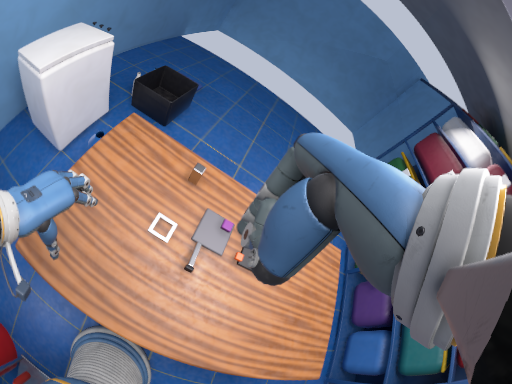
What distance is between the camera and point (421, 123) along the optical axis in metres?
3.036

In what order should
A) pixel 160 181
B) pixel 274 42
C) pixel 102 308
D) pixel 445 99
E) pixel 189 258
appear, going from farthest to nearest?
pixel 274 42 > pixel 445 99 > pixel 160 181 > pixel 189 258 > pixel 102 308

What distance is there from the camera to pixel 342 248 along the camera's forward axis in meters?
2.618

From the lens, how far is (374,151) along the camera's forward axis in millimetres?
4214

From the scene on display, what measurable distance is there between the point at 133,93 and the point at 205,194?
1689 mm

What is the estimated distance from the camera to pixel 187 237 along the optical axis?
2.613 ft

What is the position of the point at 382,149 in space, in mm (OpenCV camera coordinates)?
(3096, -1040, 3965)

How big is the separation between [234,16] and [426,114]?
5.607 metres

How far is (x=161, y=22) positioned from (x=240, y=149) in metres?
2.915

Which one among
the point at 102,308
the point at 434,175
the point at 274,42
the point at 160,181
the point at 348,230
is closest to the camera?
the point at 348,230

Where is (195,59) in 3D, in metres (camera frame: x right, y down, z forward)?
(-1.115, -2.443, 2.870)

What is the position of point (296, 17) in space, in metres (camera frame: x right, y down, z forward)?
(1.067, -4.596, 3.555)

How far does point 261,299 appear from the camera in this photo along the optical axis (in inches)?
32.98

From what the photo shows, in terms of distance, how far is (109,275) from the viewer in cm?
54.1

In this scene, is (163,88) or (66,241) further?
(163,88)

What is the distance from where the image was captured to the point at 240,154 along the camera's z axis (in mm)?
2340

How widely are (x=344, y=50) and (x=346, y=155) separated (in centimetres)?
581.5

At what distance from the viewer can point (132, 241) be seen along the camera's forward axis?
65.4 cm

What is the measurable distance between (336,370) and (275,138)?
3.374 meters

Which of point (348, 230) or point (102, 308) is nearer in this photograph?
point (348, 230)

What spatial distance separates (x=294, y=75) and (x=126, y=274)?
5913 mm

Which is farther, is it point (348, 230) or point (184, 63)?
point (184, 63)

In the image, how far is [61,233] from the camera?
47.8 cm
